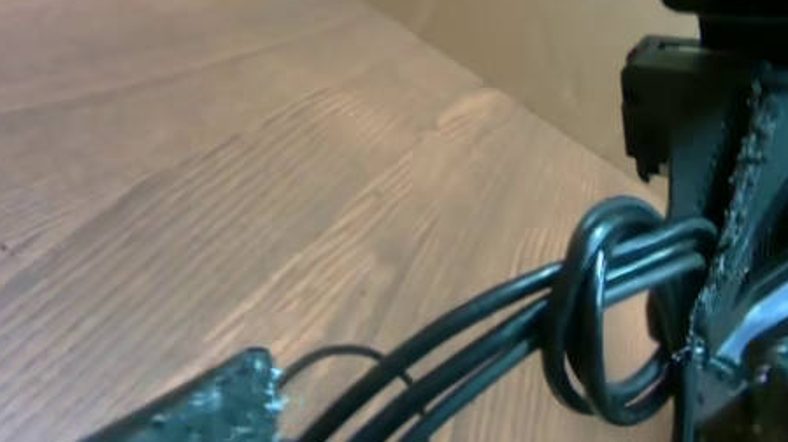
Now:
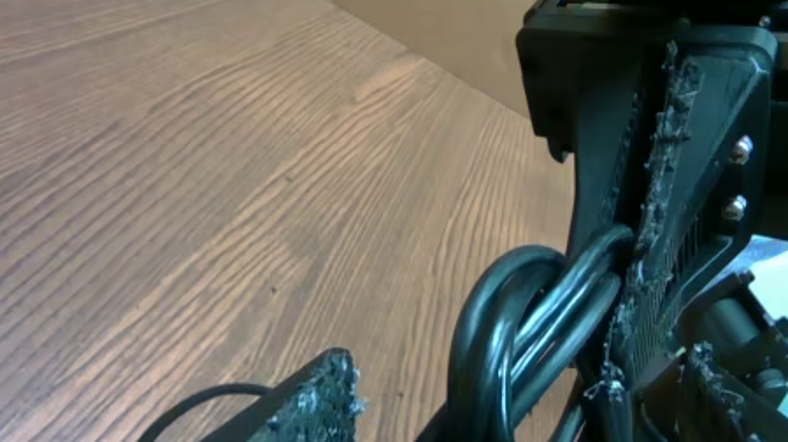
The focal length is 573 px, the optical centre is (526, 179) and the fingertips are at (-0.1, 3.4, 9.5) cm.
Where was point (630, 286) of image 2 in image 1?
[713, 275]
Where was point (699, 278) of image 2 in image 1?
[770, 282]
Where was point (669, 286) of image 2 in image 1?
[745, 283]
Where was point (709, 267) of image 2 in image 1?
[780, 275]
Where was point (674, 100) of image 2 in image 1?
[757, 129]
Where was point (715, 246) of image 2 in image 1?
[785, 257]
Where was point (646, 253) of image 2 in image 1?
[728, 249]
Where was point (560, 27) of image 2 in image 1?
[661, 65]
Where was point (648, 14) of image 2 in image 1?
[736, 58]
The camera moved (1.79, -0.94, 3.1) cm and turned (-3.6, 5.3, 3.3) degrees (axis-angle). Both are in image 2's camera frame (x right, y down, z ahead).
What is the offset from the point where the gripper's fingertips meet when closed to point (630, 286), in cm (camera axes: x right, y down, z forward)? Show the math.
Match in image 1: (713, 275)
Lens distortion: small
With the camera's turn undone = (713, 275) rotated by (3.6, -5.3, -3.3) degrees = (659, 227)
Shift in y = 227 - 286 = -59 px
Pixels from centre = 227 - 179 = 48 px
Depth = (focal length × move down - pixels from centre × move ahead) / shift = (573 × (-0.94) - 48 × 3.1) / (-59) = (-538.62 - 148.8) / (-59) = -687.42 / (-59) = 11.7 cm
Right of the camera = (x - centre x) × depth / focal length = (630 - 526) × 11.7 / 573 = 2.1 cm
Down from the camera = (y - centre y) × depth / focal length = (286 - 179) × 11.7 / 573 = 2.2 cm
From the fingertips = (right, down, depth) - fingertips = (2.1, 2.2, 11.7) - (-0.1, 3.4, 9.5) = (2.2, -1.2, 2.2) cm
Would the fingertips close on that exact spot? no
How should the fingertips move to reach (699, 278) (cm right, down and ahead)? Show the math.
Match in image 1: (770, 282)
Lens distortion: small
With the camera's turn undone = (770, 282) rotated by (3.6, -5.3, -3.3) degrees = (712, 230)
Shift in y = 230 - 278 = -48 px
Pixels from centre = 230 - 179 = 51 px
Depth = (focal length × move down - pixels from centre × move ahead) / shift = (573 × (-0.94) - 51 × 3.1) / (-48) = (-538.62 - 158.1) / (-48) = -696.72 / (-48) = 14.5 cm
Right of the camera = (x - centre x) × depth / focal length = (699 - 526) × 14.5 / 573 = 4.4 cm
Down from the camera = (y - centre y) × depth / focal length = (278 - 179) × 14.5 / 573 = 2.5 cm
From the fingertips = (right, down, depth) - fingertips = (4.4, 2.5, 14.5) - (-0.1, 3.4, 9.5) = (4.5, -0.9, 5.0) cm
Would the fingertips close on that exact spot? no
